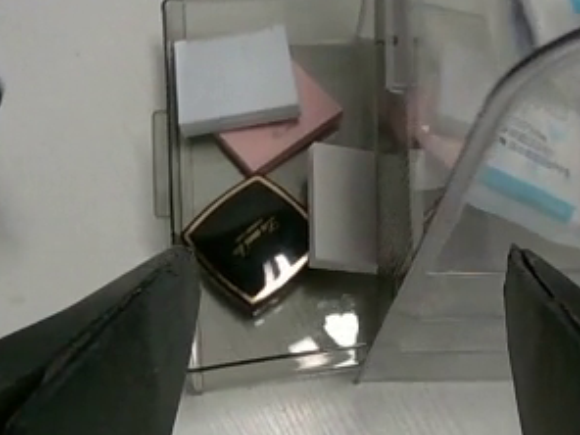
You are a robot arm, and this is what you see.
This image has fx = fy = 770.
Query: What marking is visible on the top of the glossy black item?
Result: Gold-coloured lettering
Query: Which is closer to the camera if you compare the surface at <8, 351> and the black square compact at <249, 243>?
Result: surface at <8, 351>
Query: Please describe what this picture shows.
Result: The picture shows a gripper above a clear plastic container holding a black case with gold trim and several white and pink boxes, with another transparent container beside it on a pale surface.
Query: Going by depth from the camera, is the surface at <16, 185> the nearer one relative to the surface at <467, 81>?
Result: no
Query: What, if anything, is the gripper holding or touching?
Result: The gripper does not appear to be holding anything.
